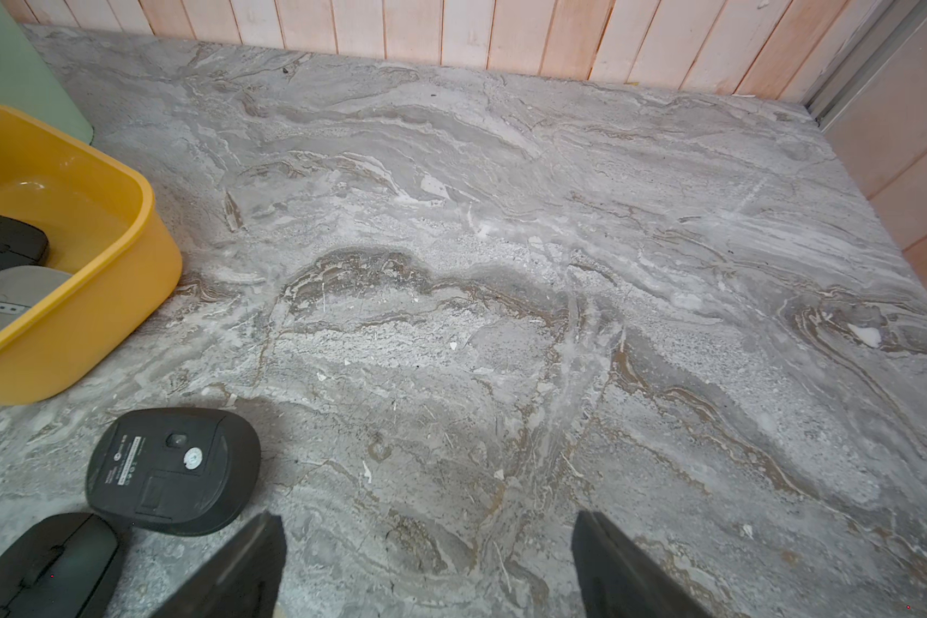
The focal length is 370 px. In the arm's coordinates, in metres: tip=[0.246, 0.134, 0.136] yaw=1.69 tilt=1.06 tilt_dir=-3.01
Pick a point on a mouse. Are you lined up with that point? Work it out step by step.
Mouse: pixel (32, 607)
Spot straight below the gripper: (435, 561)
Error right in the picture ≈ -0.186 m
Error up in the picture ≈ -0.021 m
Picture right, in the arm's axes = (cos(yaw), sin(yaw)) = (cos(1.69), sin(1.69)) = (-0.119, 0.993)
Picture up, in the arm's axes = (-sin(yaw), cos(yaw)) = (-0.993, -0.119)
Move = error right × picture right + error up × picture up = -0.186 × (-0.119, 0.993) + (-0.021) × (-0.993, -0.119) = (0.043, -0.182) m
Goal = tip + move = (0.246, 0.134) + (0.043, -0.182) = (0.289, -0.048) m
Length of the move = √(0.043² + (-0.182)²) = 0.187 m
Lined up (within 0.02 m)? 0.187 ≥ 0.02, so no
